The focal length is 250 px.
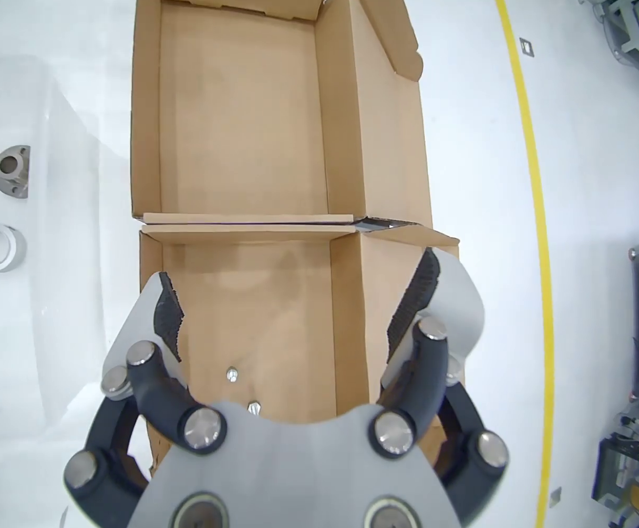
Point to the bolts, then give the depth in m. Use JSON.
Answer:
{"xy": [231, 374], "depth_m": 0.289}

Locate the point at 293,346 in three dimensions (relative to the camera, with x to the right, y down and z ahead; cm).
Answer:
(-3.6, 10.4, 31.9)

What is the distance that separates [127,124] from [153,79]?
5.7 cm

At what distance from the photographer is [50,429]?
0.231m

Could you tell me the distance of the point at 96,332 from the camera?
250 mm

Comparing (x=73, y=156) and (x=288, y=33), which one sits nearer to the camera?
(x=73, y=156)

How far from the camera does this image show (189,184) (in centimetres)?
28.0

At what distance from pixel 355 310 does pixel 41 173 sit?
369mm

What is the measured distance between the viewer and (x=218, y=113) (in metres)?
0.293

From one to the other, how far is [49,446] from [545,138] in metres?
2.409

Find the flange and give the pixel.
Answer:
(12, 171)

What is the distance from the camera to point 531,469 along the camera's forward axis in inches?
58.03

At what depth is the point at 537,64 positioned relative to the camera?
1.605 m

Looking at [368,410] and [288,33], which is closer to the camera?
[368,410]

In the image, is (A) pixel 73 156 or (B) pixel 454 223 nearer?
(A) pixel 73 156

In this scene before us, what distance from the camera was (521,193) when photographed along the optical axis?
4.862 feet

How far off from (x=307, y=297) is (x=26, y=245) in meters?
0.307

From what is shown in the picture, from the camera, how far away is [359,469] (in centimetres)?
5.4

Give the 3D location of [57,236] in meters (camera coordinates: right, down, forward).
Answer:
(-0.276, -0.028, 0.238)
